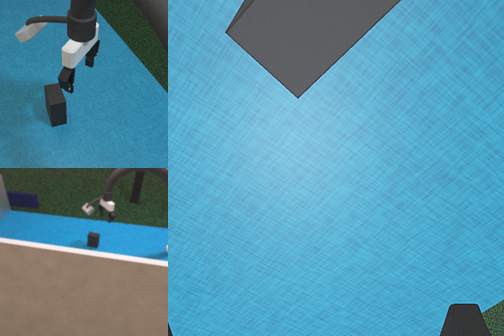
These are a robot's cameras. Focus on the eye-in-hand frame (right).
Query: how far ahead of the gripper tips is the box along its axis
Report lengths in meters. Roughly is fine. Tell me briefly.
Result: Looks like 0.09 meters.
